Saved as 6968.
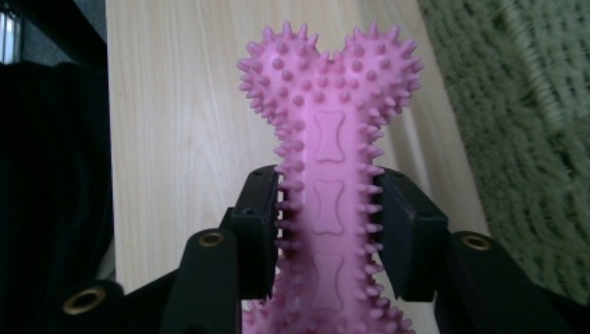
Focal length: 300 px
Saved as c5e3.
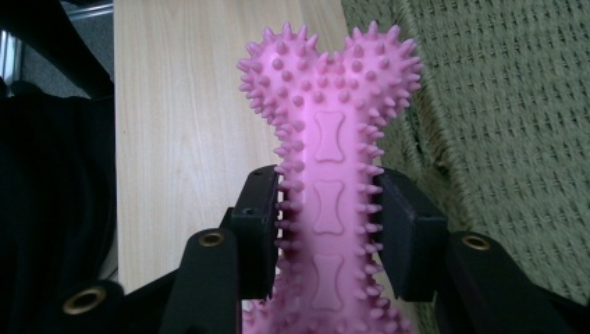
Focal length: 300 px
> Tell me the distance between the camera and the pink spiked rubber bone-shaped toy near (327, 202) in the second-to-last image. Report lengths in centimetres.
About 7.4 cm
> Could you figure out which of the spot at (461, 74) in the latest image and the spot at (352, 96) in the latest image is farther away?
The spot at (461, 74) in the latest image
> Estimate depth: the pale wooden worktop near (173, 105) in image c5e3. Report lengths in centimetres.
About 29.8 cm
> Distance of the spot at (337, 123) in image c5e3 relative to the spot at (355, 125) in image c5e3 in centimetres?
About 0.5 cm
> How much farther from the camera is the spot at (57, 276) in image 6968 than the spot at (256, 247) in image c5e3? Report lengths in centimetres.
19.5 cm
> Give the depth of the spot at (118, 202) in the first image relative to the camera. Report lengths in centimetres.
About 21.7 cm
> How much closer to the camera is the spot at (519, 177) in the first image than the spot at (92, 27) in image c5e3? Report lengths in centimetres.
106.1 cm
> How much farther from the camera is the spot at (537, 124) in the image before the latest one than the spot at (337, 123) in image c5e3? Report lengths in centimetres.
4.6 cm
